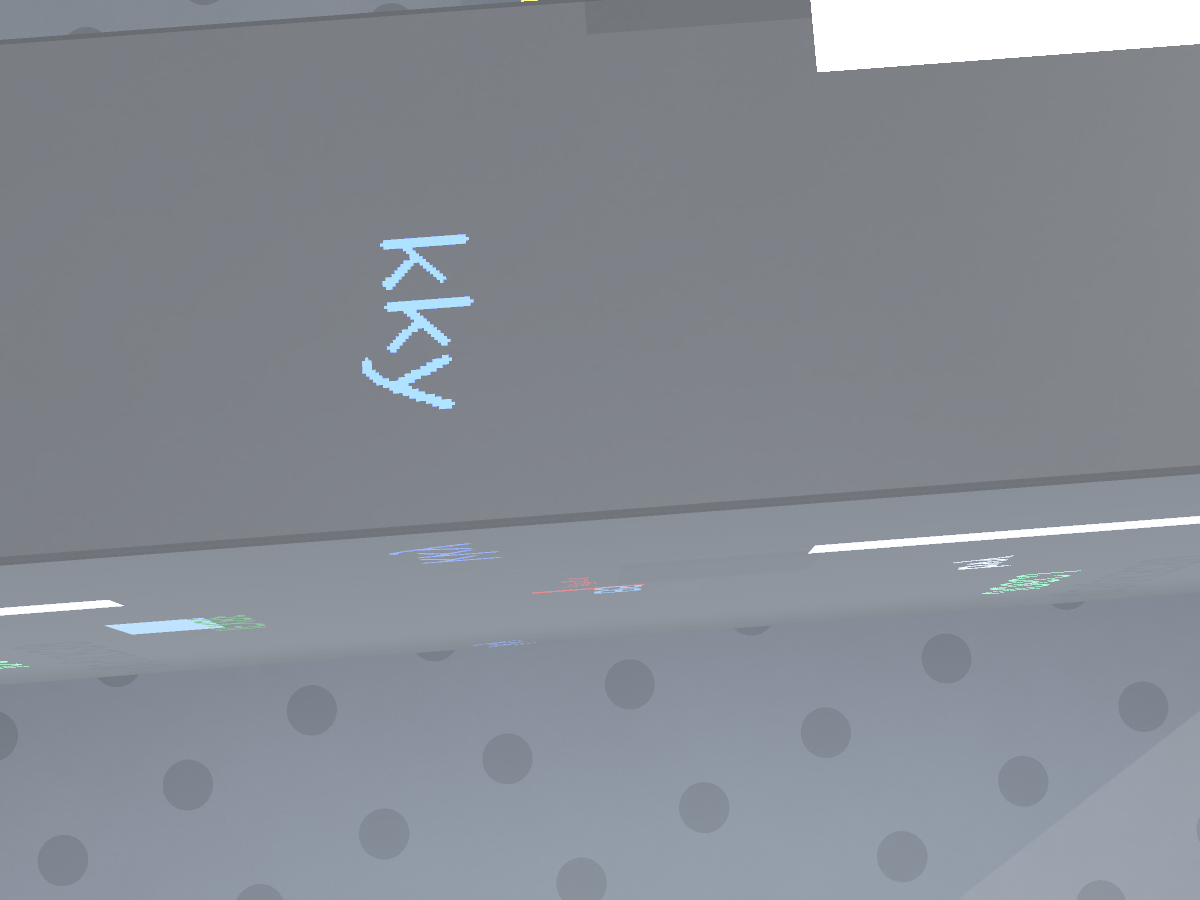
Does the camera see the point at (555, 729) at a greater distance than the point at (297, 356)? Yes.
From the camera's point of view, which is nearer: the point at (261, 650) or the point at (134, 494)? The point at (134, 494).
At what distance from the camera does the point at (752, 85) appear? Around 23.8 centimetres.
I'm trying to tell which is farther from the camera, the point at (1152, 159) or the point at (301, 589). The point at (301, 589).
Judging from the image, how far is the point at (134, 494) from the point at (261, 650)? Around 15.4 centimetres.
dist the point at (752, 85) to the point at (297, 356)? Around 5.4 centimetres.
